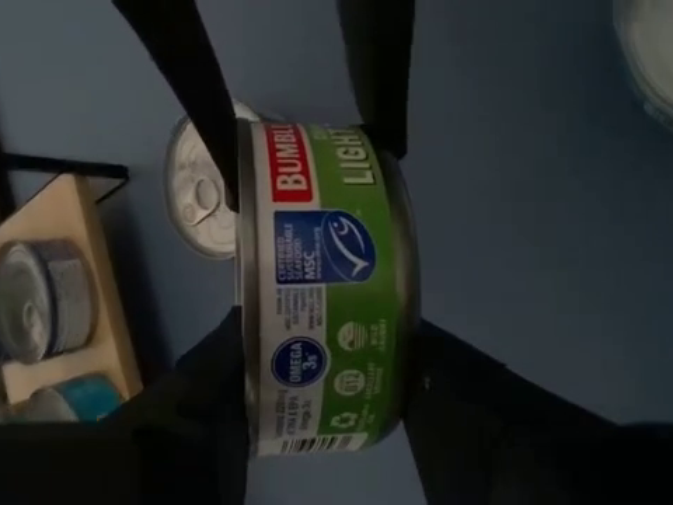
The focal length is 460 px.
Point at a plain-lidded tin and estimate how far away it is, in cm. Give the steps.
Pixel: (42, 288)
Edge pixels: (33, 241), (53, 354)
Apparent span = √((53 − 33)² + (354 − 241)²) = 115 px
Real span ≈ 7.4 cm
Depth = focal length × real span / apparent span = 460 × 7.4 / 115 = 29.6 cm
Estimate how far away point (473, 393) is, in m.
0.069
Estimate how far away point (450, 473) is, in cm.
7.4
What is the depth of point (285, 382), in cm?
8.5
